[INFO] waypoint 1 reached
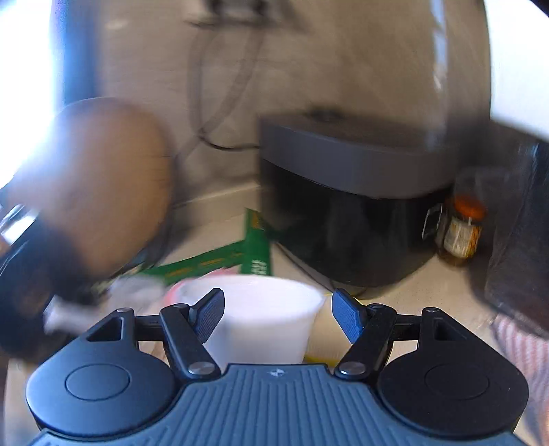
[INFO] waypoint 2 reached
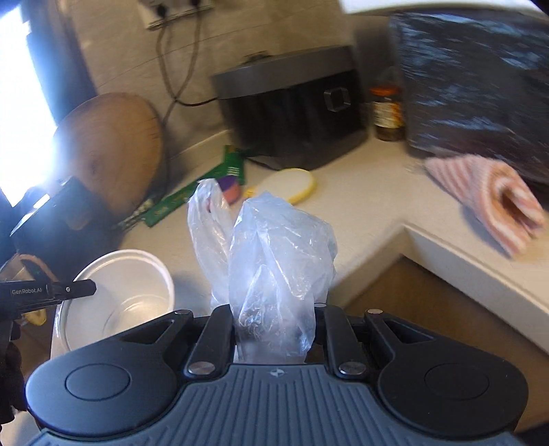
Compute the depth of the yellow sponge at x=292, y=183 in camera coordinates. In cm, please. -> Estimated at 42.0 centimetres.
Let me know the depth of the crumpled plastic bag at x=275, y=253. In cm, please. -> About 9.7 centimetres.
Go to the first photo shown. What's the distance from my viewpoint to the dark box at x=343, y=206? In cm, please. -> 28.6 centimetres or so.
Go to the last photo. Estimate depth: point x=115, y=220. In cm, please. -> The depth is 52.1 centimetres.
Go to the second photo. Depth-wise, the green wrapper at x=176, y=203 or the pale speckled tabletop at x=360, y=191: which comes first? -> The pale speckled tabletop is nearer.
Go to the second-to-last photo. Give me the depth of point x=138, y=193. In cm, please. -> Roughly 36.2 centimetres from the viewpoint.
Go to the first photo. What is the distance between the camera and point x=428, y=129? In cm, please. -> I'd say 41.0 centimetres.
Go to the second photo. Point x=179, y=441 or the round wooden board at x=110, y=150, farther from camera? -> The round wooden board at x=110, y=150 is further away.
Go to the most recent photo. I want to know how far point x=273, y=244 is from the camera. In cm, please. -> Estimated at 9.9 centimetres.
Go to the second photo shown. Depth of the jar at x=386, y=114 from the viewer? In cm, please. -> Close to 44.8 centimetres.
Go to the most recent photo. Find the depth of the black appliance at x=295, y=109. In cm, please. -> Looks like 39.6 centimetres.
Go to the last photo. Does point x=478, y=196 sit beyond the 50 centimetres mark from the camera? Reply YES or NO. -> NO
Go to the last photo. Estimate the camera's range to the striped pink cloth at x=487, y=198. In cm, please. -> Looks like 20.9 centimetres.
